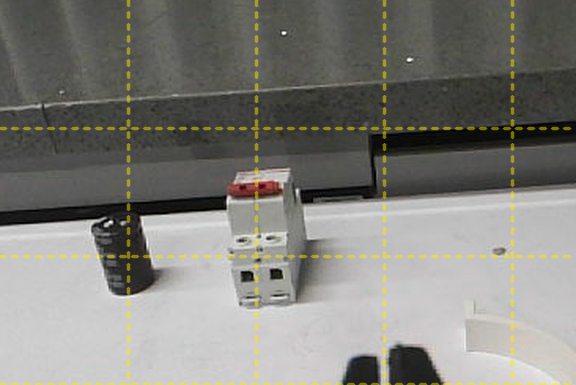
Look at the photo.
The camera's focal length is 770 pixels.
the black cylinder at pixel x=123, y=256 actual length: 2.1 inches
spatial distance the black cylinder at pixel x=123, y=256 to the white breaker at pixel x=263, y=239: 3.8 inches
